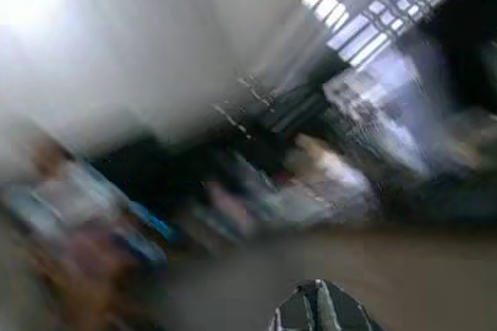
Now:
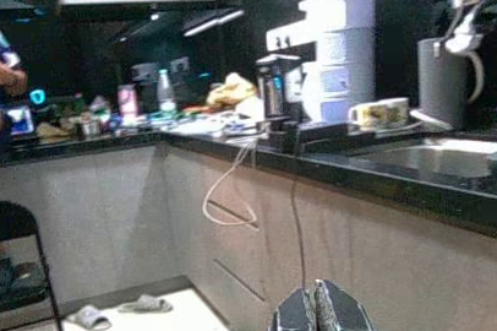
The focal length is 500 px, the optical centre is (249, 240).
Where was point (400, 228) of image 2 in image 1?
out of view
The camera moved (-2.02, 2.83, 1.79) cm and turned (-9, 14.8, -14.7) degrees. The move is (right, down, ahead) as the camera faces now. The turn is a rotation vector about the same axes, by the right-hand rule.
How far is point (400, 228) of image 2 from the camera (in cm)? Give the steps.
Same point in image 1: out of view, so can't triangulate
Depth ~ 88.9 cm
